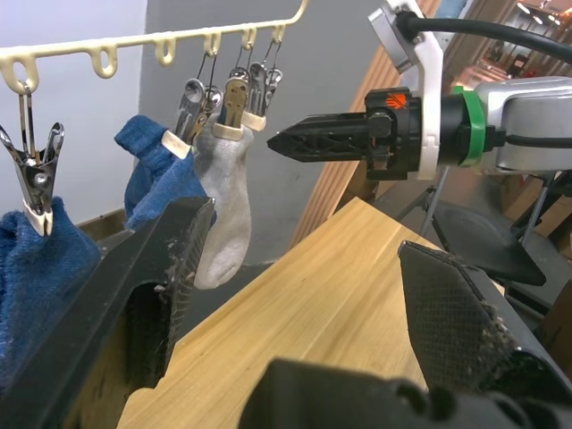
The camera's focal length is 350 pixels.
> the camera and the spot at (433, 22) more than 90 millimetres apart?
yes
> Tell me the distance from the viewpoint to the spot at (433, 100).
It's about 210 millimetres away.
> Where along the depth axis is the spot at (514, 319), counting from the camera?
The spot at (514, 319) sits about 66 millimetres away.
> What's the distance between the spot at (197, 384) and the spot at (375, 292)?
About 268 millimetres.
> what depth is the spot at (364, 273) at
528 millimetres, roughly.
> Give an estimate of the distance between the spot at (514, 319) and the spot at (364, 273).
About 472 millimetres.
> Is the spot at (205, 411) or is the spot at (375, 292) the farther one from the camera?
The spot at (375, 292) is further away.
